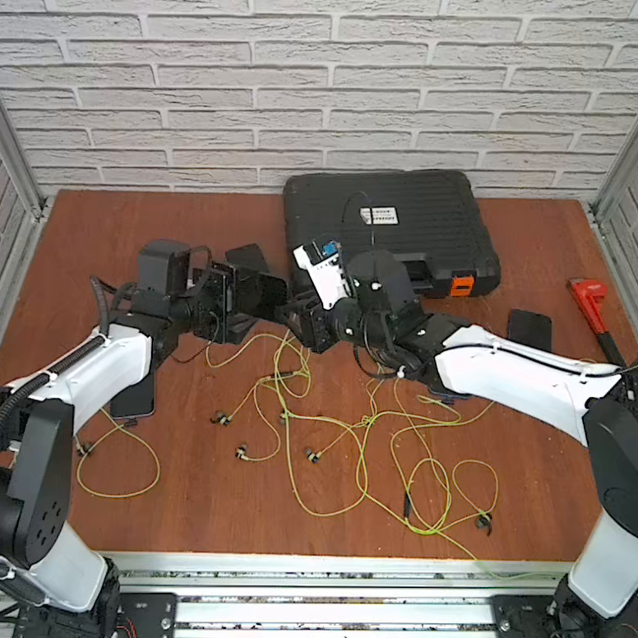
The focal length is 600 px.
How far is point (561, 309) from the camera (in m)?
1.070
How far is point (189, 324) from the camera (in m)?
0.781
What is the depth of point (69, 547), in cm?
58.0
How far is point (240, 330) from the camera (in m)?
0.838
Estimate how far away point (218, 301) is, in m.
0.813
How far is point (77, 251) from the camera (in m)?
1.160
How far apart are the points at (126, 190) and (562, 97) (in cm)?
86.2
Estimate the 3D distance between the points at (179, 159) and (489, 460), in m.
0.784
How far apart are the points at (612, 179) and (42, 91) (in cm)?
111.1
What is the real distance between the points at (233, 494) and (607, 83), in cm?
94.5
